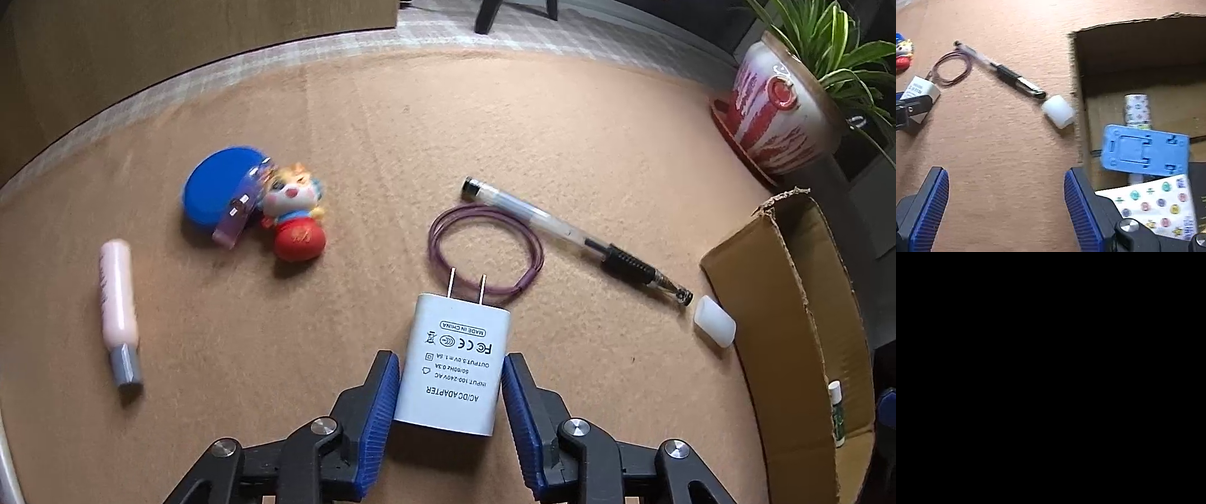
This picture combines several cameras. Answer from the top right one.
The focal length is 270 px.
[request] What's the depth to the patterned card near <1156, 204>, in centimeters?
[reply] It's about 17.8 cm away.
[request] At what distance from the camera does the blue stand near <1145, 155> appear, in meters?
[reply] 0.206 m, roughly.
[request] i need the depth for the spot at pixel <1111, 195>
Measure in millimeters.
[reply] Estimated at 189 mm.
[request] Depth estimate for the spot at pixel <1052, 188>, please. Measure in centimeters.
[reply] It's about 23.0 cm away.
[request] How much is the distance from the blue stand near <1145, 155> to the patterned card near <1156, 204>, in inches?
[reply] About 1.7 in, straight-line.
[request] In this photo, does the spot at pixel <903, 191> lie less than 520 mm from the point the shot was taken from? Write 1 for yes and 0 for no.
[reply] 1
